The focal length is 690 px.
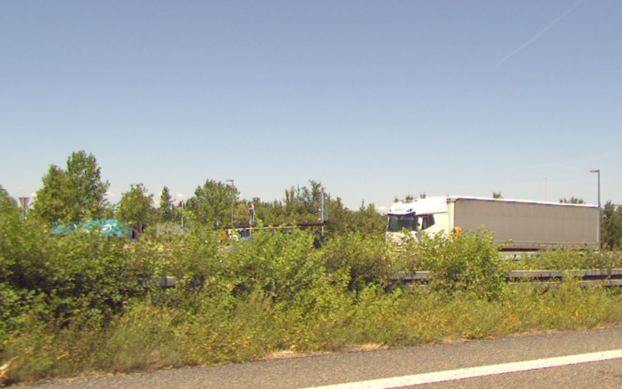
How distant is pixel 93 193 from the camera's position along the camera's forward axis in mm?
71497

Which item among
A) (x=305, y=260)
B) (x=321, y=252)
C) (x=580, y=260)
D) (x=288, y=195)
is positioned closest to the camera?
(x=305, y=260)

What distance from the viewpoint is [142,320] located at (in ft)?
23.6

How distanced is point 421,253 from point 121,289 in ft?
15.6

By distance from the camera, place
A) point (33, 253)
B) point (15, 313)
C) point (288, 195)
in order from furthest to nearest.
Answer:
point (288, 195), point (33, 253), point (15, 313)

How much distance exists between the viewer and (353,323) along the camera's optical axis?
8118mm

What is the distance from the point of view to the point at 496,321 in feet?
30.4

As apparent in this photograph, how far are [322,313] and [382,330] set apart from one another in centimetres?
77

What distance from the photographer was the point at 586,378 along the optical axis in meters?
6.66

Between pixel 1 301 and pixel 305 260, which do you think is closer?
pixel 1 301

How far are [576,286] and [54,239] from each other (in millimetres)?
8633

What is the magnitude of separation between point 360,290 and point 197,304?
226 cm

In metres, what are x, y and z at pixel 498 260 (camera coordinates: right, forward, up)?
(3.17, 11.83, -1.09)

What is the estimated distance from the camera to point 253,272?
335 inches

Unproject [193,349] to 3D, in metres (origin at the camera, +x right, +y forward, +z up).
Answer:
(-1.20, 6.94, -1.52)

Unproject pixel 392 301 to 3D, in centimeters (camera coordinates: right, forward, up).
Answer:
(107, 913, -136)

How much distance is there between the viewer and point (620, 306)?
10944mm

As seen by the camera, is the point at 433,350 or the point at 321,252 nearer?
the point at 433,350

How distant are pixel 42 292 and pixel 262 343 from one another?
2.40 m

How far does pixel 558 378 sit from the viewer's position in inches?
258

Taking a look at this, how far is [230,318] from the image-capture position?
7458 mm

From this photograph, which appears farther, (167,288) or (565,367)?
(167,288)

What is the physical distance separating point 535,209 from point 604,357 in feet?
129
